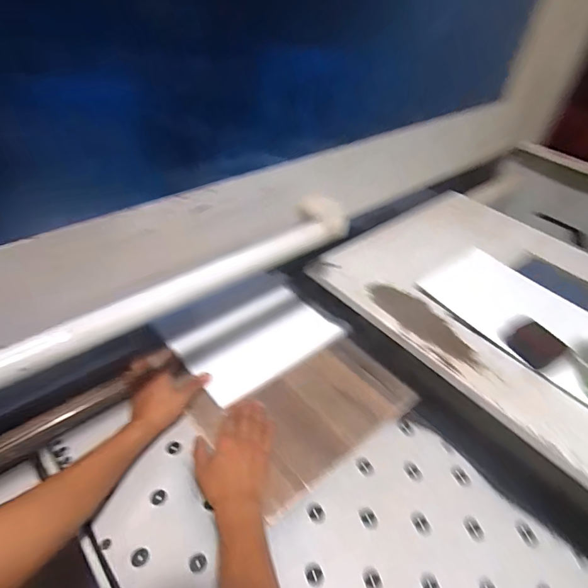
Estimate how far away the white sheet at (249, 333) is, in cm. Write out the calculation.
Edges: (213, 401), (342, 322)
Actual size: about 28.1 cm
Size in pixels = sqrt((342 - 213)^2 + (401 - 322)^2) = 151 px
Focal length: about 400 px
Distance = focal length * actual size / size in pixels = 400 * 28.1 / 151 = 74.4 cm
